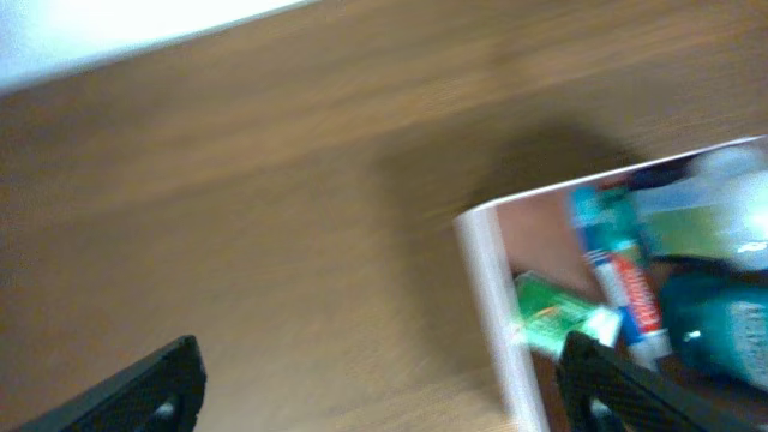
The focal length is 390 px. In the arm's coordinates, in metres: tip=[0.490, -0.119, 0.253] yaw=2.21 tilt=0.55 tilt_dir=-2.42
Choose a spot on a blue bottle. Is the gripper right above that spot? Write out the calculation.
Blue bottle: pixel (713, 306)
Spot straight below the gripper: (397, 281)
Gap right in the picture ≈ 0.236 m
Gap up in the picture ≈ -0.011 m
Picture right, in the arm's axes = (cos(yaw), sin(yaw)) = (cos(2.21), sin(2.21)) = (-0.597, 0.803)
Picture up, in the arm's axes = (-sin(yaw), cos(yaw)) = (-0.803, -0.597)
Move = gap right · picture right + gap up · picture up = 0.236 · (-0.597, 0.803) + (-0.011) · (-0.803, -0.597) = (-0.132, 0.196) m
Goal = tip + move = (0.490, -0.119) + (-0.132, 0.196) = (0.358, 0.077) m
Length of the move = √((-0.132)² + 0.196²) = 0.236 m
Lined up (within 0.02 m)? 0.236 ≥ 0.02, so no
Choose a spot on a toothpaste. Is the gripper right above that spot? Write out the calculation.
Toothpaste: pixel (609, 246)
Spot straight below the gripper: (397, 281)
Gap right in the picture ≈ 0.182 m
Gap up in the picture ≈ 0.033 m
Picture right, in the arm's axes = (cos(yaw), sin(yaw)) = (cos(2.21), sin(2.21)) = (-0.597, 0.803)
Picture up, in the arm's axes = (-sin(yaw), cos(yaw)) = (-0.803, -0.597)
Move = gap right · picture right + gap up · picture up = 0.182 · (-0.597, 0.803) + 0.033 · (-0.803, -0.597) = (-0.135, 0.126) m
Goal = tip + move = (0.490, -0.119) + (-0.135, 0.126) = (0.355, 0.007) m
Length of the move = √((-0.135)² + 0.126²) = 0.185 m
Lined up (within 0.02 m)? 0.185 ≥ 0.02, so no
